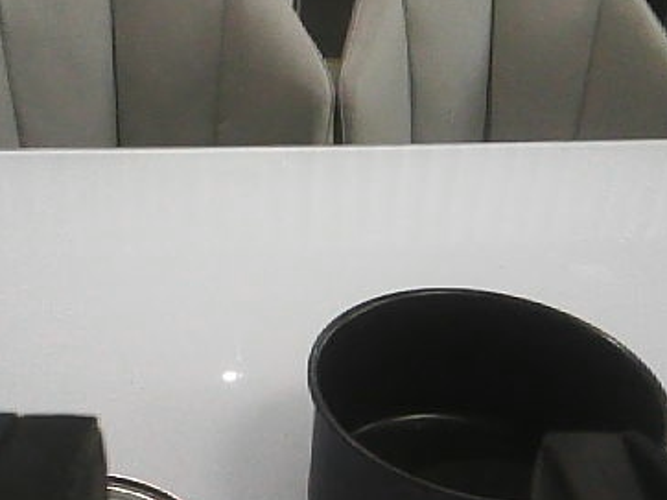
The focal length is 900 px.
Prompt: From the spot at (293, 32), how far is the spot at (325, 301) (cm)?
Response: about 53.4 centimeters

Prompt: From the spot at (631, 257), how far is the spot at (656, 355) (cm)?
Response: about 14.8 centimeters

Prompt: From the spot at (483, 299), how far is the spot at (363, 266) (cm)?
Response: about 22.0 centimeters

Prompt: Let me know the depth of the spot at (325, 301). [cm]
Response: about 65.2 centimeters

